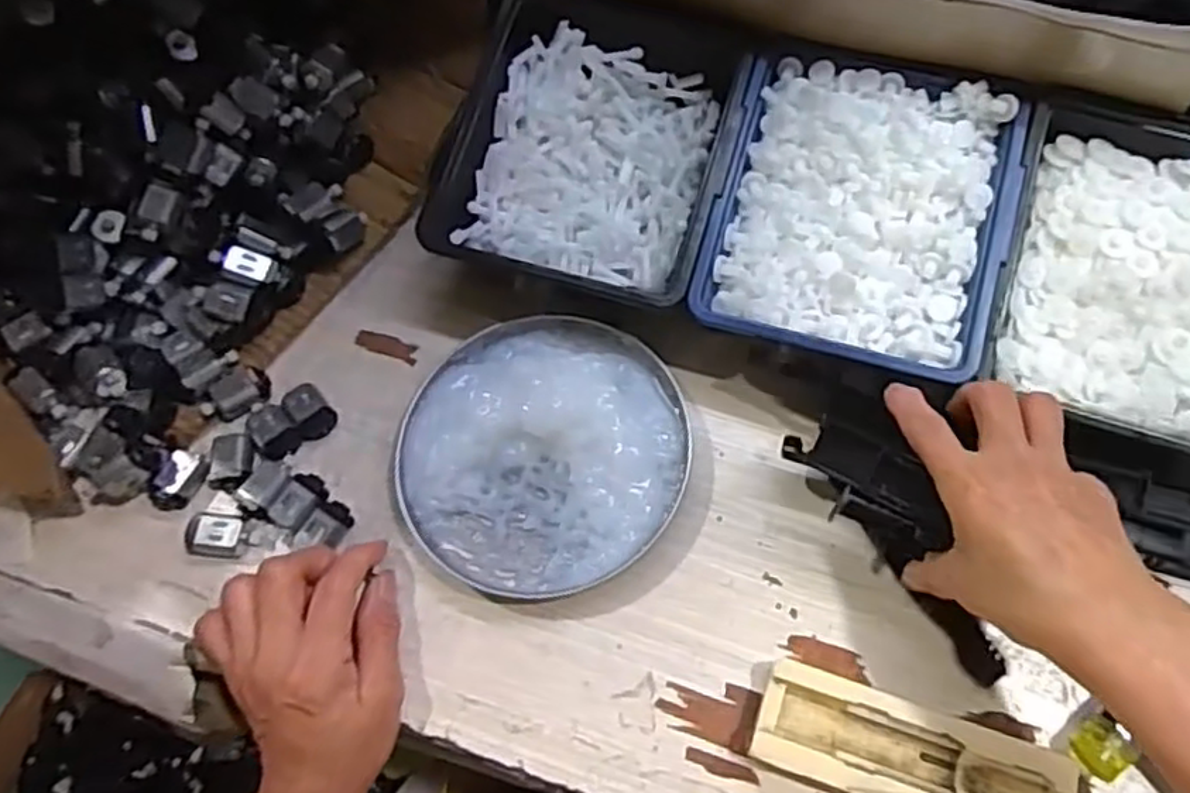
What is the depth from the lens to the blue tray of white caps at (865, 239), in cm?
43.3
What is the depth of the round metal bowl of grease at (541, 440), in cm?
42.5
